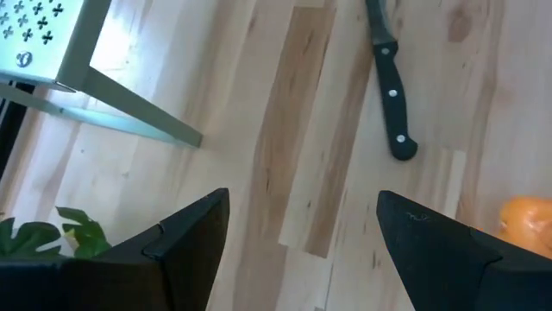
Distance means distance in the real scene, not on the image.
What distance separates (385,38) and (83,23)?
0.745 feet

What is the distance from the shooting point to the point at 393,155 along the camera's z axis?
229 millimetres

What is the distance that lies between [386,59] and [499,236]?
159 millimetres

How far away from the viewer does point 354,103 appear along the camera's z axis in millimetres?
251

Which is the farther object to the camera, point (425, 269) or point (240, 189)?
point (240, 189)

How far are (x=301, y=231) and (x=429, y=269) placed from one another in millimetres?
172

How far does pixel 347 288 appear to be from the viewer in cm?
22.6

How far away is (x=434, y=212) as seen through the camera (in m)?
0.084

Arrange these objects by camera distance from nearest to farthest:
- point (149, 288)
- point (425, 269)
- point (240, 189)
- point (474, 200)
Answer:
point (149, 288), point (425, 269), point (474, 200), point (240, 189)

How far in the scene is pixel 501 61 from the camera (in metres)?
0.227

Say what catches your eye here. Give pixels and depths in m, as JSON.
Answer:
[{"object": "slim dark knife", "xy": [392, 96], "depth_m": 0.233}]

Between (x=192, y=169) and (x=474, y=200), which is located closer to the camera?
(x=474, y=200)

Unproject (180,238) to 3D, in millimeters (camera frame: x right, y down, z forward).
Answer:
(-24, 19, 67)

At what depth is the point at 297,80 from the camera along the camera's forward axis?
0.881 feet

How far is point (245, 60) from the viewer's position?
28.6 centimetres

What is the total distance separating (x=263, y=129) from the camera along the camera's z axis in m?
0.269

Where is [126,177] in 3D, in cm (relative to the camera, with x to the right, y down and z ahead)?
(-16.2, 2.1, 29.7)

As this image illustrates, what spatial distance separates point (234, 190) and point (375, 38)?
0.190 metres
